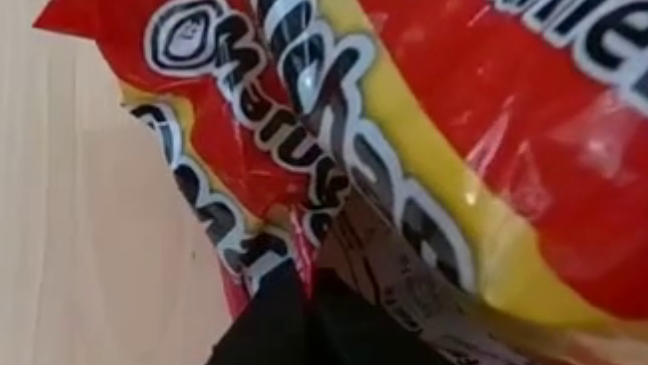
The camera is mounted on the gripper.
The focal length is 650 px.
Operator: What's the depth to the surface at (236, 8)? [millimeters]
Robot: About 116 millimeters
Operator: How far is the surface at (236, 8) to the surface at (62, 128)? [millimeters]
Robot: About 103 millimeters
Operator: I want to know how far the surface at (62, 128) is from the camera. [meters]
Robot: About 0.195 meters
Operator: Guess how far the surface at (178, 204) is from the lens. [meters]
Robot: About 0.190 meters
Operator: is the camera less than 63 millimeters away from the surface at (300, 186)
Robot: No
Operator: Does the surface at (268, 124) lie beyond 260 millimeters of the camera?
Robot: No
